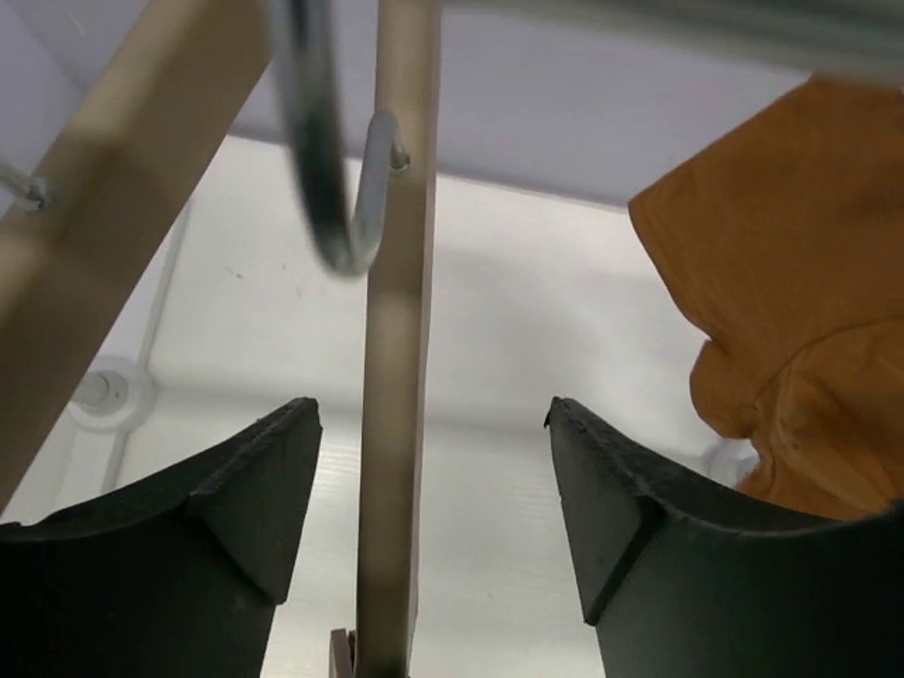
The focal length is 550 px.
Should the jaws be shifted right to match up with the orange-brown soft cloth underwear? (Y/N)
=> Y
